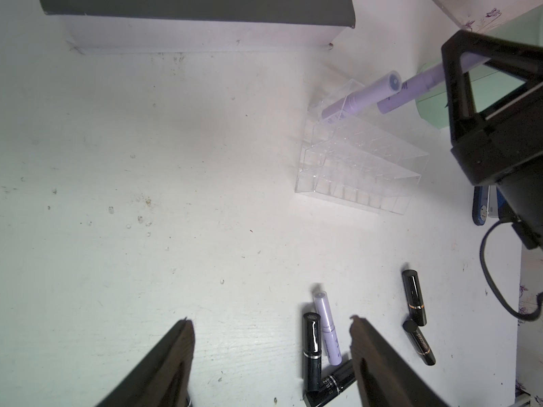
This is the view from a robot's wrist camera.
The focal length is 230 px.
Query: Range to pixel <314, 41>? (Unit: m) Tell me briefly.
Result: Along the camera's viewing axis, pixel <314, 41> is 0.261m out.
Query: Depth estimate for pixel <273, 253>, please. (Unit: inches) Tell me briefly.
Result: The estimated depth of pixel <273, 253> from the camera is 9.9in.
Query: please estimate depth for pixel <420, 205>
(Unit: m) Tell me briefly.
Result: The estimated depth of pixel <420, 205> from the camera is 0.371m.
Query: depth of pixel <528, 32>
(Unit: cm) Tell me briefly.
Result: The depth of pixel <528, 32> is 25.1cm.
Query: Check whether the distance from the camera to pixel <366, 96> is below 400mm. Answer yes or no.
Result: Yes.
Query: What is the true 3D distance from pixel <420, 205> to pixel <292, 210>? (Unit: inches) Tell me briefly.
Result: Pixel <420, 205> and pixel <292, 210> sit about 9.7in from each other.
